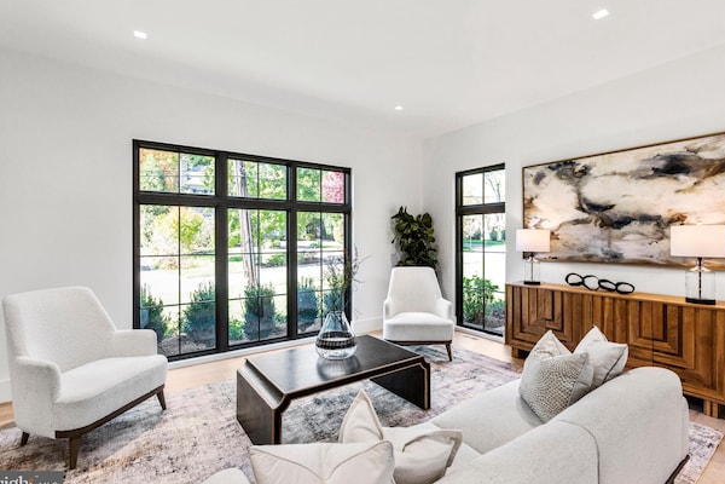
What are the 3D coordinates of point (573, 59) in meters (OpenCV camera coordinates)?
(1.80, -1.55, 3.11)

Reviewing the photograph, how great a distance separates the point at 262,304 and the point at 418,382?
2.28 metres

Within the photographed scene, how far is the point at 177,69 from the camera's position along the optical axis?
132 inches

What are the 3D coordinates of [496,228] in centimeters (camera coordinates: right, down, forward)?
(172, -18, 472)

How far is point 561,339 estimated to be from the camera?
3.55 metres

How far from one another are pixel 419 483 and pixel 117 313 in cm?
347

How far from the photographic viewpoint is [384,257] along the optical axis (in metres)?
5.30

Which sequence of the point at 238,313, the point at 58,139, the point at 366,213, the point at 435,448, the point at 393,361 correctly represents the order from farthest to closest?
1. the point at 366,213
2. the point at 238,313
3. the point at 58,139
4. the point at 393,361
5. the point at 435,448

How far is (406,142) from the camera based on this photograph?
5.54m

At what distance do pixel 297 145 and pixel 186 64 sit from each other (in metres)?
1.52

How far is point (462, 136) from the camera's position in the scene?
504cm

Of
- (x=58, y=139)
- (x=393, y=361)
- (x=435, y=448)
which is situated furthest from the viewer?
(x=58, y=139)

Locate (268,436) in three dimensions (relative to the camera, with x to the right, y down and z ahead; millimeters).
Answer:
(-549, 1141, 2182)

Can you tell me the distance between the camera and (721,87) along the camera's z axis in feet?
9.54

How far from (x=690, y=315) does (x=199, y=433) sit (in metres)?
3.68

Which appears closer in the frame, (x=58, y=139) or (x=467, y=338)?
(x=58, y=139)

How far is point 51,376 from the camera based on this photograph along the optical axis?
83.8 inches

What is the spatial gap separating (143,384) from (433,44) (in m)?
3.27

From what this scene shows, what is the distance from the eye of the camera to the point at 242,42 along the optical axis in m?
2.87

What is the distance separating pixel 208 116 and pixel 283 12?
1806 mm

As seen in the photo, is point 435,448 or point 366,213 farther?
point 366,213

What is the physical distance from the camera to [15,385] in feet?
7.36

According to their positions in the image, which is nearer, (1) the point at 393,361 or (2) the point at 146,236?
(1) the point at 393,361
